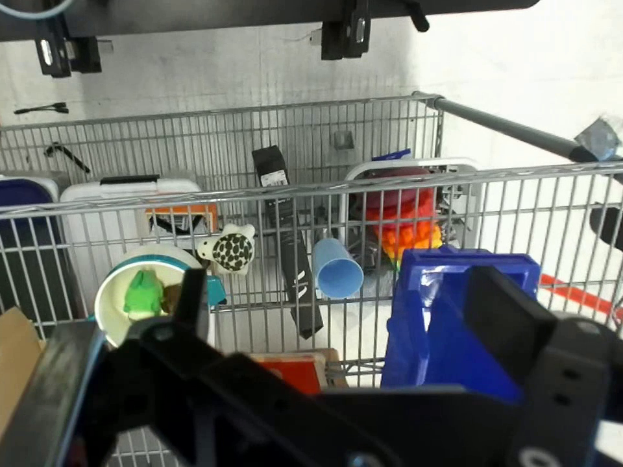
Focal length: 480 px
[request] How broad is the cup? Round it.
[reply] 5 centimeters
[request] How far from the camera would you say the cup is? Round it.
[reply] 54 centimeters
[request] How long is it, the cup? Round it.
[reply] 8 centimeters
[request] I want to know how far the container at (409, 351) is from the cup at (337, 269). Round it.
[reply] 11 centimeters
